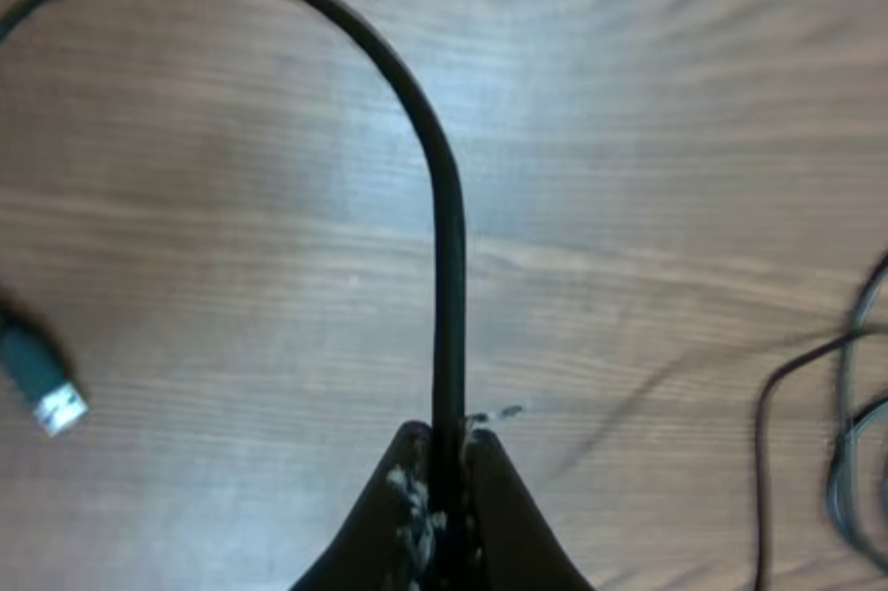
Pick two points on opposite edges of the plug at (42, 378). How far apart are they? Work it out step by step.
Physical span ~ 4.6 cm
Edges: (6, 322), (73, 425)
Apparent span = sqrt((73 - 6)**2 + (425 - 322)**2) = 123 px
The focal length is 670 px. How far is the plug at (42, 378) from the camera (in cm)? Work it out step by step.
Distance from the camera = focal length * physical span / apparent span = 670 * 4.6 / 123 = 25.1 cm
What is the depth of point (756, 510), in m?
0.350
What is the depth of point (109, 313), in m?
0.248
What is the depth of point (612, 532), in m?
0.328
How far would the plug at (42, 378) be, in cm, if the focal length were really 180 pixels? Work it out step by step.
Distance from the camera = focal length * physical span / apparent span = 180 * 4.6 / 123 = 6.7 cm
